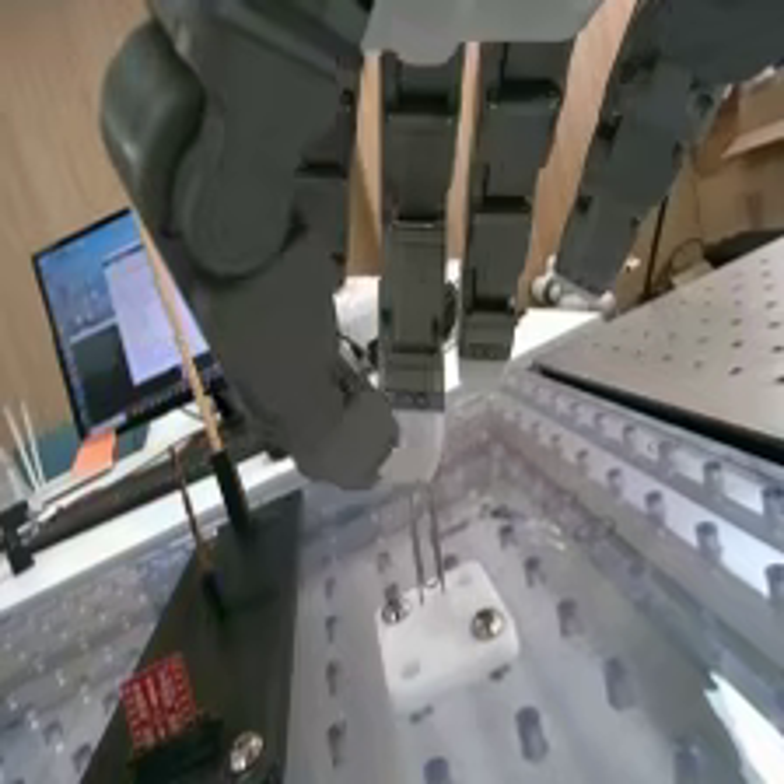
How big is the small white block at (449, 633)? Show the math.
Real size ≈ 3.9 cm
Edges: (384, 666), (503, 606)
Size in pixels = √((503 − 384)² + (666 − 606)²) = 133 px
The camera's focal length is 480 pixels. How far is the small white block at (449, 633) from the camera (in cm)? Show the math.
Distance = focal length × real size / size in pixels = 480 × 3.9 / 133 = 14.1 cm
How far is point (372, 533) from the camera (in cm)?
23.9
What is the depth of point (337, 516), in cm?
27.2
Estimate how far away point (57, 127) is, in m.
2.469
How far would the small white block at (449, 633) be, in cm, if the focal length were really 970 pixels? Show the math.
Distance = focal length × real size / size in pixels = 970 × 3.9 / 133 = 28.4 cm
